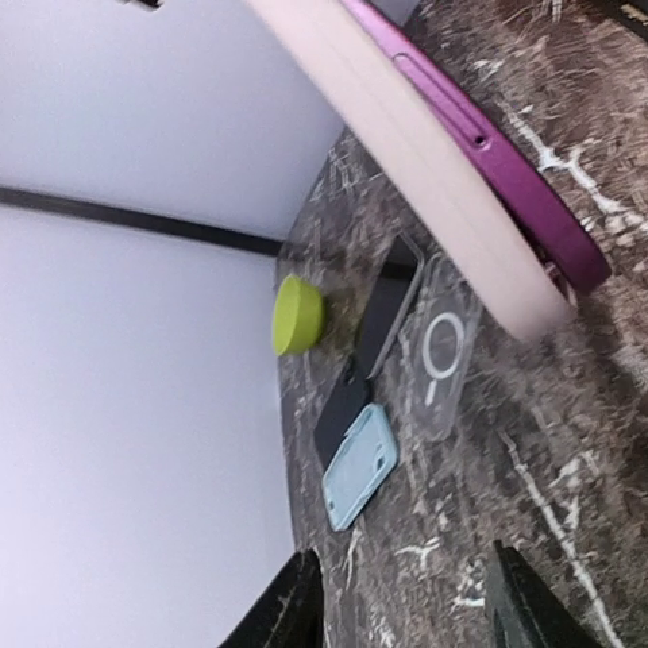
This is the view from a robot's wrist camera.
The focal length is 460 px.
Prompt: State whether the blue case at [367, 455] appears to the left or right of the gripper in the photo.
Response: left

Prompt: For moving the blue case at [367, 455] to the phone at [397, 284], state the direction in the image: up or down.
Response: up

